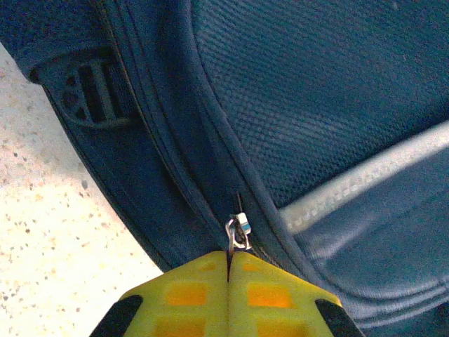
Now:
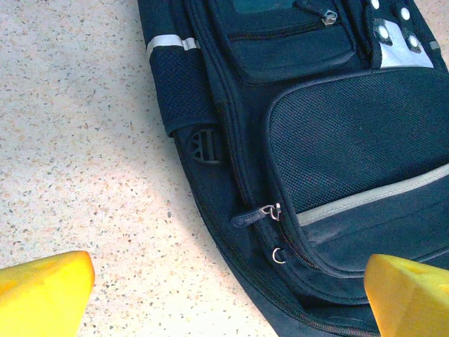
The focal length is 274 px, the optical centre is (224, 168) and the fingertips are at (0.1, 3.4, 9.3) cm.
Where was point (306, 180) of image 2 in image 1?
[292, 131]
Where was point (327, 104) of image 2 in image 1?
out of view
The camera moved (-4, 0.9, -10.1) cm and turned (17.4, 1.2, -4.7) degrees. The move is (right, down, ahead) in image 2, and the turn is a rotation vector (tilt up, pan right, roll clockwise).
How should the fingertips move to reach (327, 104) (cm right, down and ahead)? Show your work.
Same point in image 1: out of view, so can't triangulate
Depth ≈ 22.5 cm
Right of the camera = (x - centre x) · depth / focal length = (327 - 224) · 22.5 / 274 = 8.5 cm
Down from the camera = (y - centre y) · depth / focal length = (104 - 168) · 22.5 / 274 = -5.3 cm
From the fingertips = (right, down, depth) - fingertips = (8.5, -5.3, 22.5) - (0.1, 3.4, 9.3) = (8.4, -8.7, 13.2) cm
Between the fingers? no
